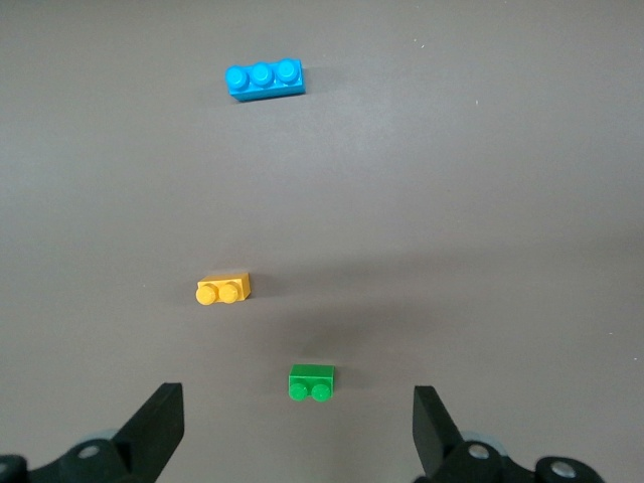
Prompt: Is the green brick located at 309,379 wider than 0.041 meters across?
Response: yes

Prompt: Which way, up or down in the image, would the yellow block located at 228,289 have to slide to end up at the green brick located at 309,379?
Response: down

Prompt: Starting at the yellow block located at 228,289 in the picture, would you move down or up to reach the blue brick located at 260,81?
Response: up

